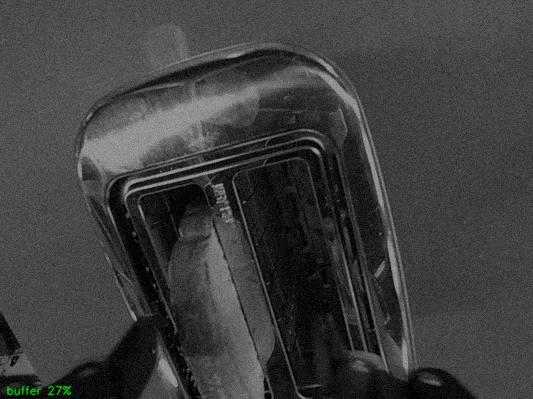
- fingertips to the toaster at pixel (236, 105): 10 cm
